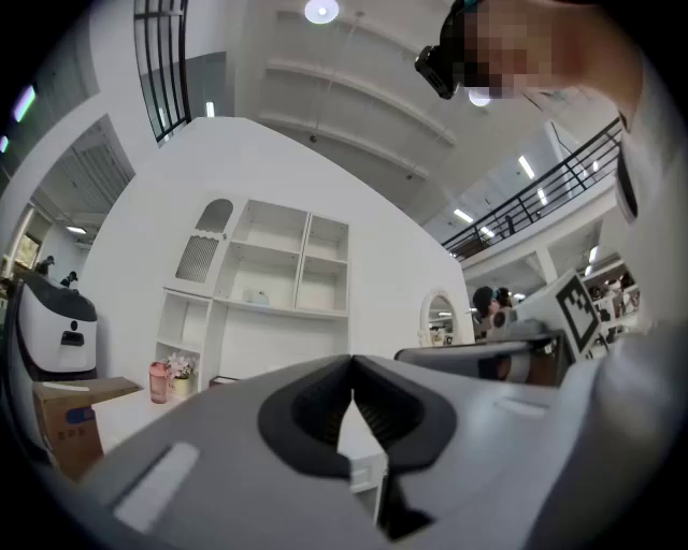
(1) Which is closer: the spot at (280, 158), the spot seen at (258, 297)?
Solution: The spot seen at (258, 297)
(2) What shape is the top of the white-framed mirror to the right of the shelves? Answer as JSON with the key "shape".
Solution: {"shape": "arched"}
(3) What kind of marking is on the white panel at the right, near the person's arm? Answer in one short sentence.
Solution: It has a black-and-white, blocky square marker like a printed code.
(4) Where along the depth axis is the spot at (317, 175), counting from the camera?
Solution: 1.52m
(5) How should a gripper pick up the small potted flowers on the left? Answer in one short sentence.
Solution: Grip the pot gently and keep it upright, without squeezing the blossoms.
